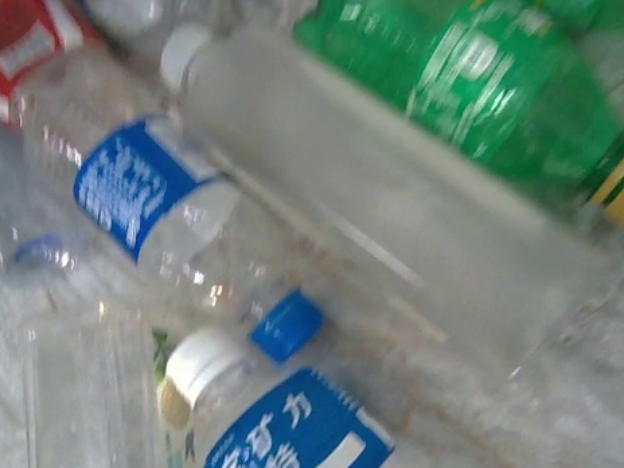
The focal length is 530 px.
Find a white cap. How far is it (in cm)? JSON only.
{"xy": [210, 350], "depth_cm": 20.8}
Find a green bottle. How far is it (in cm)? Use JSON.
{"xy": [467, 61], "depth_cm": 18.2}
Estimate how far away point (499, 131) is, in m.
0.186
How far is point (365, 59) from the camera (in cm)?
20.1
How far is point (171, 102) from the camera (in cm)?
23.4
